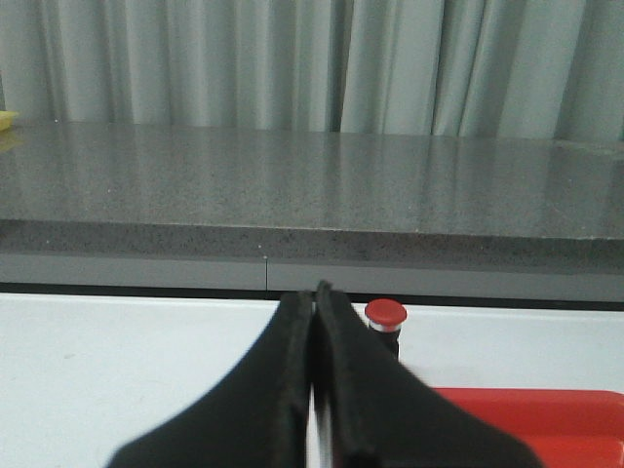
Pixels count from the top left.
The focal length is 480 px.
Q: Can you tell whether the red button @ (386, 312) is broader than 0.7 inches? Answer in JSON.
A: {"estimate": true}
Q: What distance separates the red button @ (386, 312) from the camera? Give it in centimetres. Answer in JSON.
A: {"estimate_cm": 43.2}
